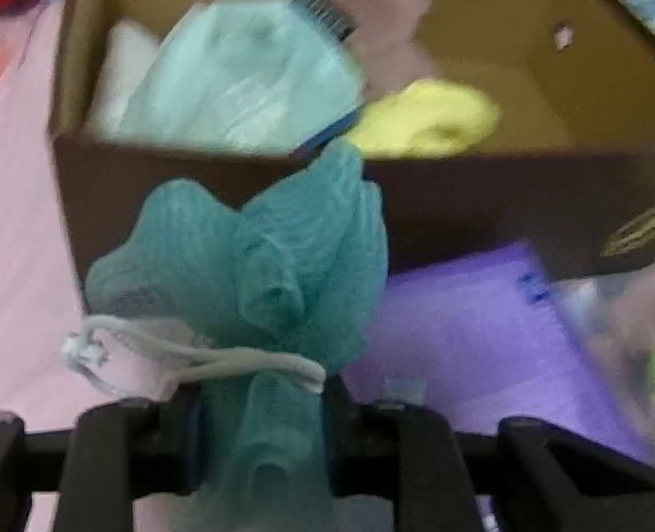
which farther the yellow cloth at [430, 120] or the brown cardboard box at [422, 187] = the yellow cloth
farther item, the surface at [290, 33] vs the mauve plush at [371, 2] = the mauve plush at [371, 2]
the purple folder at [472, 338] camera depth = 22.4cm
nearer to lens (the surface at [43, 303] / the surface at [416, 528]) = the surface at [416, 528]
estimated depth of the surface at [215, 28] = 24.0cm
